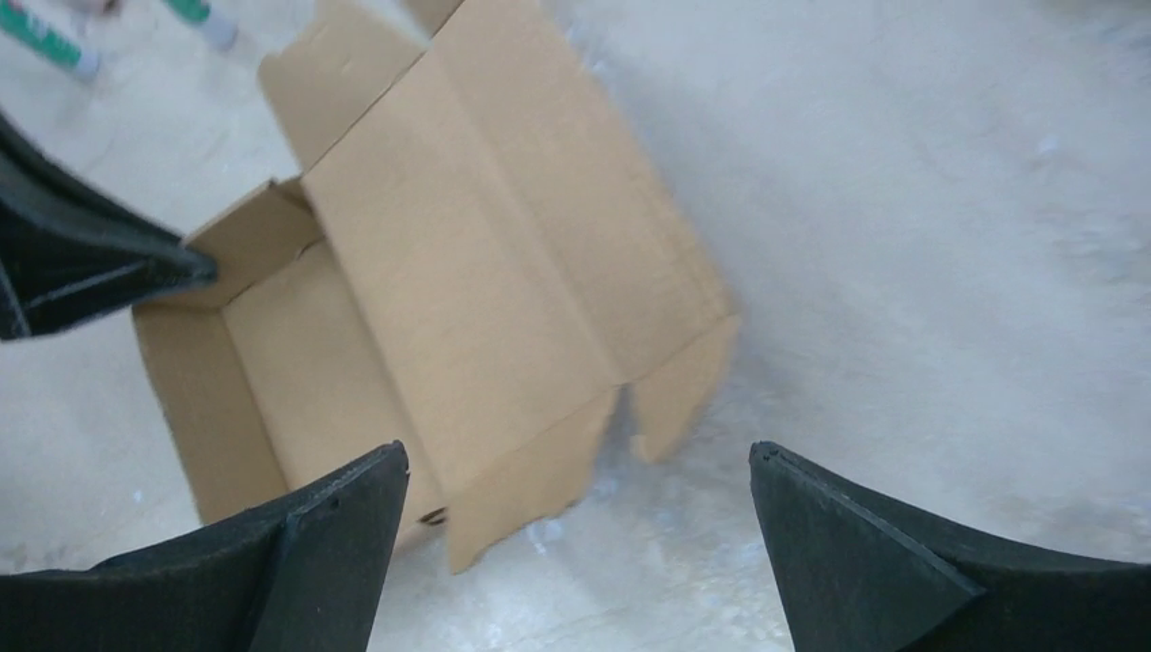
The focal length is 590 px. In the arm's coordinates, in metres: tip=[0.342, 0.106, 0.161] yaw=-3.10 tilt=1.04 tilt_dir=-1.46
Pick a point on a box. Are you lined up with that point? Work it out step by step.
Box: pixel (468, 279)
Where the gripper would land if it went straight down: (619, 452)
Offset right in the picture ~ -0.061 m
Offset up in the picture ~ 0.074 m
Picture right, in the arm's axes = (cos(yaw), sin(yaw)) = (cos(-3.10), sin(-3.10)) = (-0.999, -0.042)
Picture up, in the arm's axes = (-sin(yaw), cos(yaw)) = (0.042, -0.999)
Move = offset right * picture right + offset up * picture up = -0.061 * (-0.999, -0.042) + 0.074 * (0.042, -0.999) = (0.064, -0.071) m
New position = tip + move = (0.342, 0.106) + (0.064, -0.071) = (0.406, 0.035) m
Length of the move = sqrt(0.064**2 + (-0.071)**2) = 0.096 m
Lined up (within 0.02 m)? 0.096 >= 0.02, so no
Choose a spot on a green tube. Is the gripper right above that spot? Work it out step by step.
Green tube: pixel (78, 60)
Where the gripper would land if it went straight down: (619, 452)
Offset right in the picture ~ -0.347 m
Offset up in the picture ~ 0.252 m
Picture right, in the arm's axes = (cos(yaw), sin(yaw)) = (cos(-3.10), sin(-3.10)) = (-0.999, -0.042)
Picture up, in the arm's axes = (-sin(yaw), cos(yaw)) = (0.042, -0.999)
Move = offset right * picture right + offset up * picture up = -0.347 * (-0.999, -0.042) + 0.252 * (0.042, -0.999) = (0.357, -0.237) m
New position = tip + move = (0.342, 0.106) + (0.357, -0.237) = (0.699, -0.131) m
Length of the move = sqrt(0.357**2 + (-0.237)**2) = 0.429 m
Lined up (within 0.02 m)? 0.429 >= 0.02, so no
